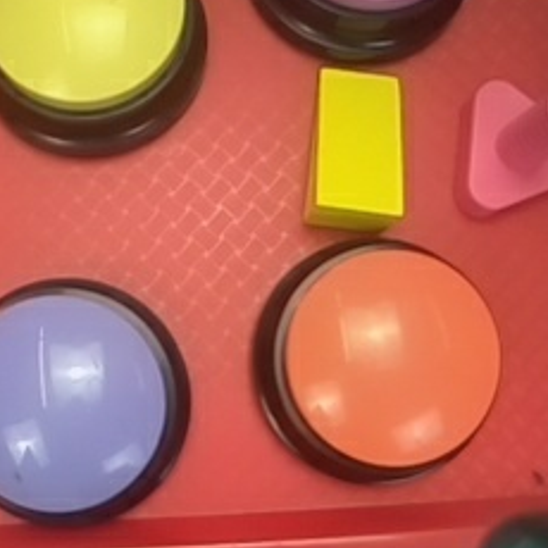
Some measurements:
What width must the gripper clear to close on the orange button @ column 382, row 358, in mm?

approx. 74 mm

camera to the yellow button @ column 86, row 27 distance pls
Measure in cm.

approx. 25.3 cm

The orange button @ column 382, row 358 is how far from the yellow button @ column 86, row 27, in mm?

approx. 144 mm

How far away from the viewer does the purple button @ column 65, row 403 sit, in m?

approx. 0.246 m

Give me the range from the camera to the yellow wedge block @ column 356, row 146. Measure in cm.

approx. 27.1 cm

